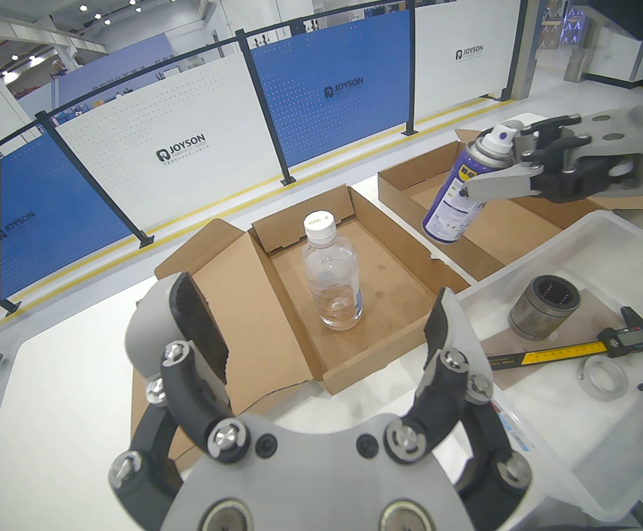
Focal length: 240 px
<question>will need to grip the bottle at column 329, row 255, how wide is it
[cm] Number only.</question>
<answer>5.8</answer>
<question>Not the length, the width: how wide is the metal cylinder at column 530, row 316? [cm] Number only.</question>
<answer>5.3</answer>
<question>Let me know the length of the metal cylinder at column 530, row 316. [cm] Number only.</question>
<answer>8.4</answer>
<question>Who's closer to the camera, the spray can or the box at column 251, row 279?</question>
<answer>spray can</answer>
